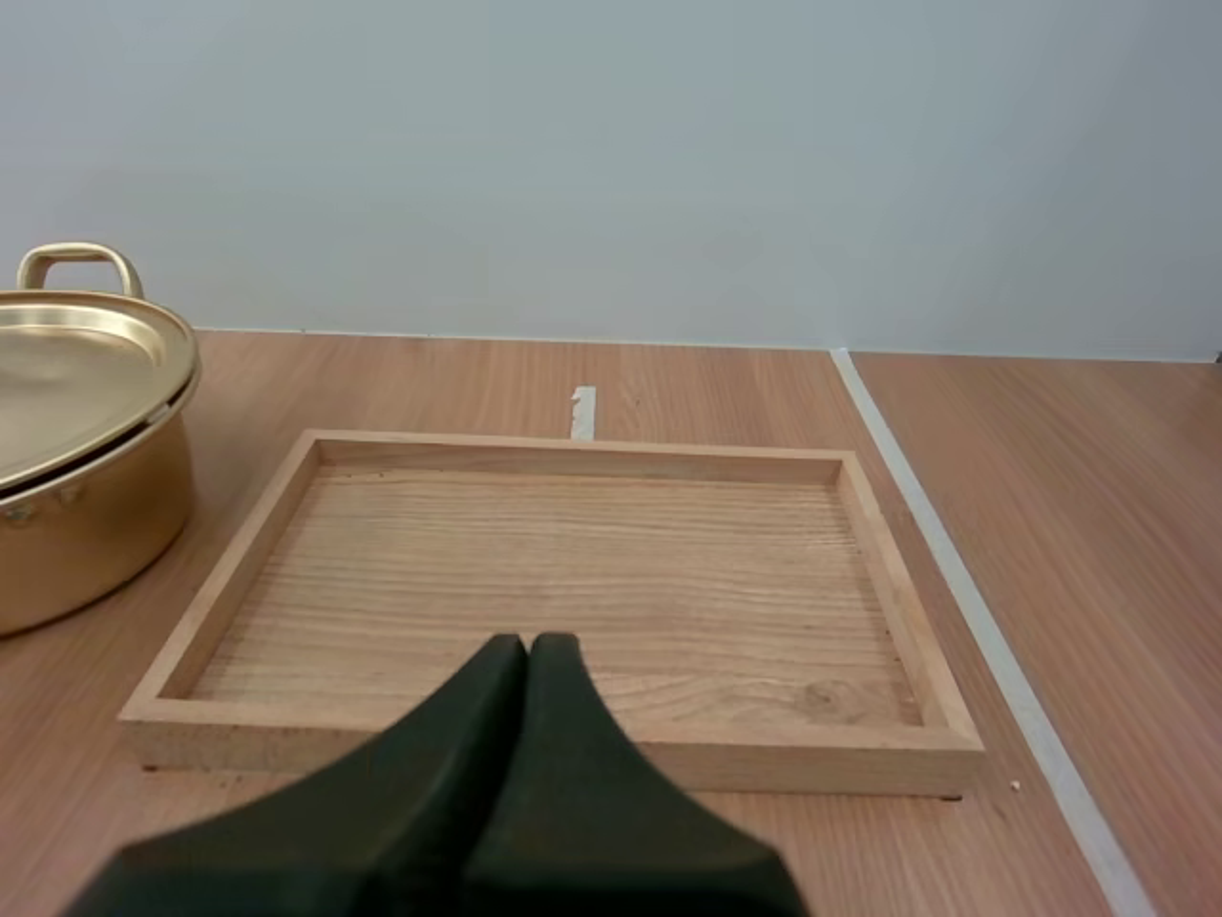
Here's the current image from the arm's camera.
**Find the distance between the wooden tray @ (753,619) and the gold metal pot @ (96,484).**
241 millimeters.

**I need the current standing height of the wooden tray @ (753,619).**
24 millimeters.

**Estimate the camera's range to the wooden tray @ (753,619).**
281 millimeters.

